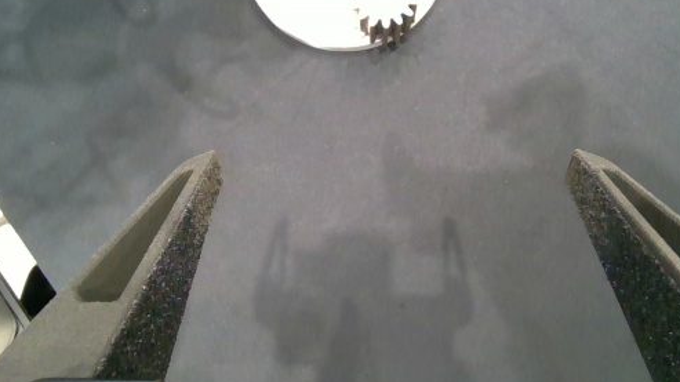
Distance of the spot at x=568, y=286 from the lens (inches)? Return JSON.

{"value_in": 10.7}

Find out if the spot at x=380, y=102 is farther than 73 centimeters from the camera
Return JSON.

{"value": false}

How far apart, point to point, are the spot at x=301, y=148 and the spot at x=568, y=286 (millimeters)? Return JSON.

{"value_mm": 189}

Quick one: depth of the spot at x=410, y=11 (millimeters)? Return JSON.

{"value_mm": 256}

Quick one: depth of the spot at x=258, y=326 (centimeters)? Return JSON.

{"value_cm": 28.3}

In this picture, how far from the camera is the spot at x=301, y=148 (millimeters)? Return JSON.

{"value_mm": 292}

